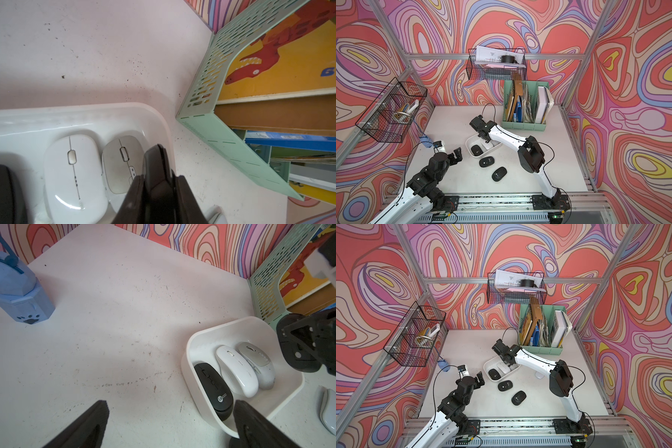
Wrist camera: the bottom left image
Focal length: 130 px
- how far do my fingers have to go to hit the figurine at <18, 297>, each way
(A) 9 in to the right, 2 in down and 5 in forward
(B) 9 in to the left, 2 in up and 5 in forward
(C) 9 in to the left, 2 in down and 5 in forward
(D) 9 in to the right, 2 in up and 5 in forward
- B
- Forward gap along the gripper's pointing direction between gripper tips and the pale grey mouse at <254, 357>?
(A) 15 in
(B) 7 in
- B
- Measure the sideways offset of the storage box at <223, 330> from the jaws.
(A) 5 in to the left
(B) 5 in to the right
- B
